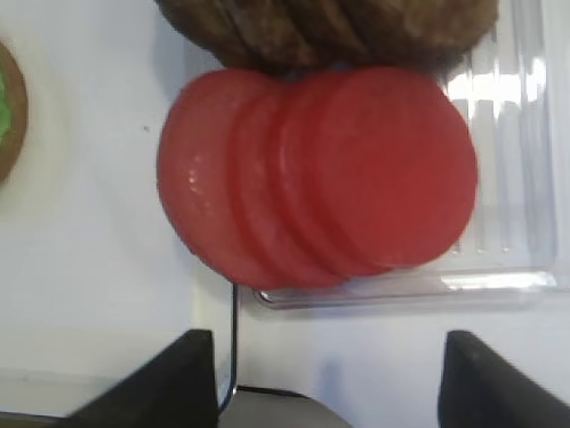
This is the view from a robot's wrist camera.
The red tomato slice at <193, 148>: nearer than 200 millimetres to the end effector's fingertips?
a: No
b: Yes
b
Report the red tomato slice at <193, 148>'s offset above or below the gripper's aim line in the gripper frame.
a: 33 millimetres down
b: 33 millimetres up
b
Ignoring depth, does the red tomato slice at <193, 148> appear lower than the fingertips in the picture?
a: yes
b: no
b
